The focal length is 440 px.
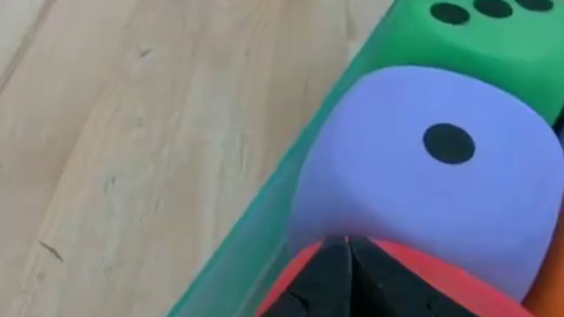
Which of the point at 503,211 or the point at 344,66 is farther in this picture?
the point at 344,66

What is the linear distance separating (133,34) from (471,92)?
16.9 cm

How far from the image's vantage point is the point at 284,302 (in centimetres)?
6.9

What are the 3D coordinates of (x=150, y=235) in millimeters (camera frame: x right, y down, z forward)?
(-52, 31, 176)

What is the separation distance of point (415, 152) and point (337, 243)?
0.038 metres

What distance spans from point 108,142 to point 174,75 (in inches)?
1.84

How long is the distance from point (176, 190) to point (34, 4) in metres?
0.128

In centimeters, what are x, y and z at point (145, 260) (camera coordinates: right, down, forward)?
(-5.2, 3.9, 17.1)

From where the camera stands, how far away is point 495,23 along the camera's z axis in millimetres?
161

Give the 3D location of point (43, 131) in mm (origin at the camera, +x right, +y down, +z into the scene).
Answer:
(-102, -11, 194)

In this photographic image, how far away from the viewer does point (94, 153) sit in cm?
19.2

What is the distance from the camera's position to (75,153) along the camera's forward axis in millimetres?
191

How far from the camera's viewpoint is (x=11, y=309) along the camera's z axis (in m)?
0.156

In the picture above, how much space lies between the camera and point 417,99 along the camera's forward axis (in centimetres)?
13.1

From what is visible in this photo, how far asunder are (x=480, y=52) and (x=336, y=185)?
7.7 cm

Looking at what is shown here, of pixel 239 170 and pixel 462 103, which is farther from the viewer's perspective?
pixel 239 170

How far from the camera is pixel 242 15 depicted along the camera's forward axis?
0.813ft

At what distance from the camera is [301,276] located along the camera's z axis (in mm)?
80

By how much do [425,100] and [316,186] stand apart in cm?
4.3

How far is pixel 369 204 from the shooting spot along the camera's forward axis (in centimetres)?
11.0

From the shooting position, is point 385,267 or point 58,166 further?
point 58,166

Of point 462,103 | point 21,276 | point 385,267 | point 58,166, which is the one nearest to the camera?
point 385,267

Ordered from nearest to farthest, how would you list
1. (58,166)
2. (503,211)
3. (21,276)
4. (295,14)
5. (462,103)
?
(503,211)
(462,103)
(21,276)
(58,166)
(295,14)
